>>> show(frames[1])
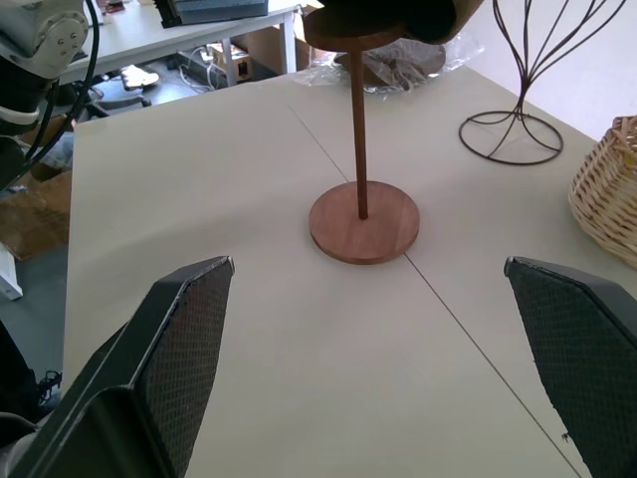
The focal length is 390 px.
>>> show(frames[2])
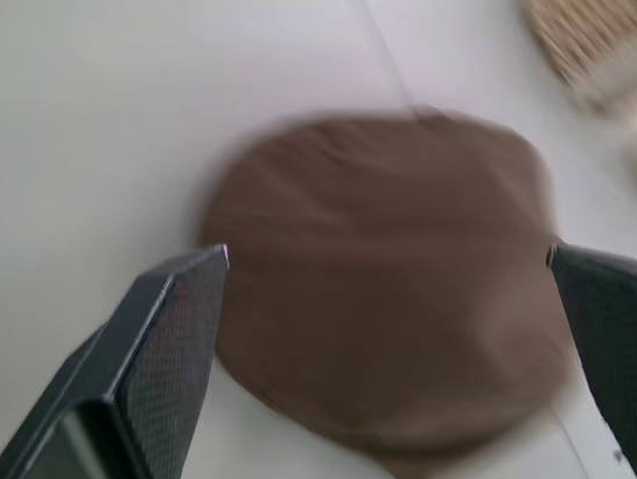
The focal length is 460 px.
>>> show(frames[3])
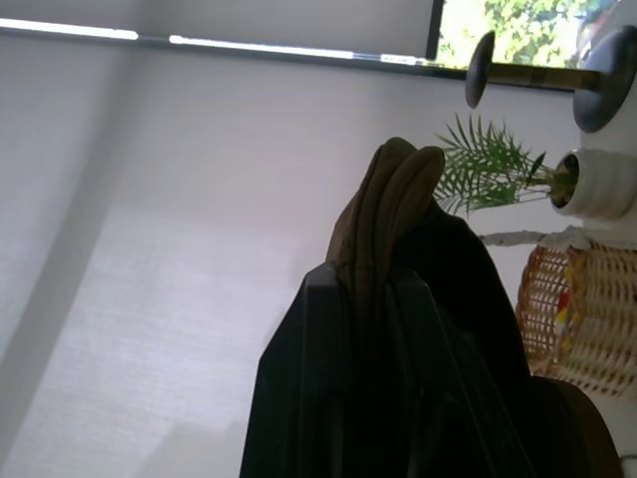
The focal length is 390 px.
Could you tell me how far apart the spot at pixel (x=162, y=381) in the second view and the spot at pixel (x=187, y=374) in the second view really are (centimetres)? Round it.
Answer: Around 1 centimeter.
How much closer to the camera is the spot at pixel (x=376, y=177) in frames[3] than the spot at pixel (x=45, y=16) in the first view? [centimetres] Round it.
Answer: 19 centimeters.
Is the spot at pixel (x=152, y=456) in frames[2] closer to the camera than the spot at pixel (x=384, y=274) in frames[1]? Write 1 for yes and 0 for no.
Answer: 1
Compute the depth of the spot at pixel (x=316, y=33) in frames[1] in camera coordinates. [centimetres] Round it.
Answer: Around 32 centimeters.
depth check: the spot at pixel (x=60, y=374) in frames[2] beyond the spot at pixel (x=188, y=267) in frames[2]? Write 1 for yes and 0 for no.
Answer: 0
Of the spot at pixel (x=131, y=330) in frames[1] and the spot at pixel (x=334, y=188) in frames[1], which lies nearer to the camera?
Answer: The spot at pixel (x=131, y=330) in frames[1].
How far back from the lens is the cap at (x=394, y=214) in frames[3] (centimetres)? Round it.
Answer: Around 9 centimeters.
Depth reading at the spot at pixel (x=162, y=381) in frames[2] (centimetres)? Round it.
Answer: Around 7 centimeters.
